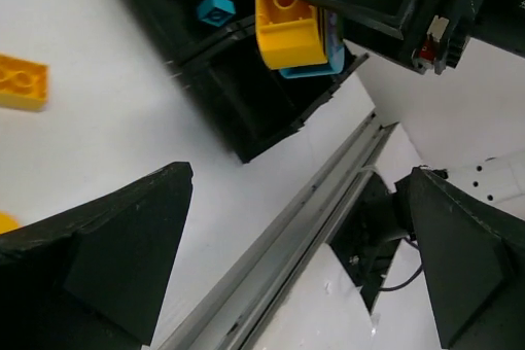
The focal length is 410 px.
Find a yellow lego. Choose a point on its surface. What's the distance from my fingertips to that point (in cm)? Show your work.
Where the fingertips would meet: at (297, 175), depth ≈ 14.9 cm
Yellow lego: at (15, 82), depth ≈ 29.0 cm
Ahead = object depth - fingertip depth = 29.0 - 14.9 = 14.1 cm
Right of the fingertips ≈ -21.0 cm
Down from the fingertips ≈ -5.1 cm
Distance = √(ahead² + right² + down²) = √(14.1² + (-21.0)² + (-5.1)²) = 25.8 cm
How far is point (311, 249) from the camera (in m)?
0.504
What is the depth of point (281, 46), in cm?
20.3
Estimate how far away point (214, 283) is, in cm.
37.5
